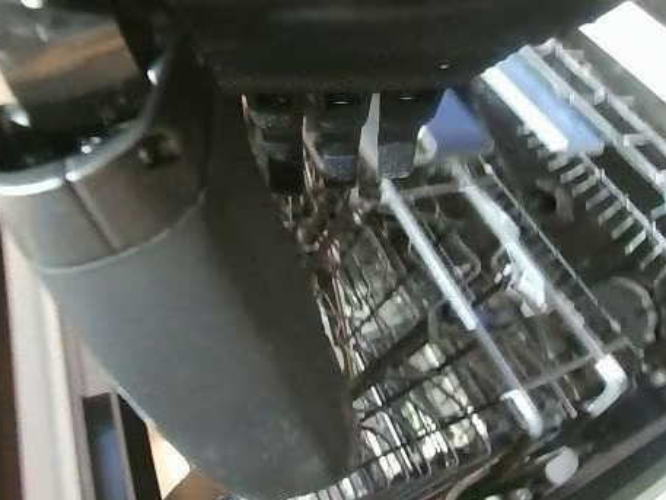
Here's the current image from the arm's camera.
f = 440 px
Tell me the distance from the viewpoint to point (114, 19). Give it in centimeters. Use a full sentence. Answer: Point (114, 19) is at a depth of 5.1 centimeters.
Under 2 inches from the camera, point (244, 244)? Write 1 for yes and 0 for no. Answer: 0
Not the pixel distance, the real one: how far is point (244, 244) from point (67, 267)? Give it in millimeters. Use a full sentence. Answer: The estimated distance from point (67, 267) to point (244, 244) is 24 millimeters.
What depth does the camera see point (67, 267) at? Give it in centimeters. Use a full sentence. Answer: Point (67, 267) appears at a camera distance of 5.7 centimeters.
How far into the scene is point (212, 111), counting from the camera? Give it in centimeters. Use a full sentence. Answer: From the lens, point (212, 111) is about 6.1 centimeters away.
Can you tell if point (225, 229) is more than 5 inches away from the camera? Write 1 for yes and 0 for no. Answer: 0
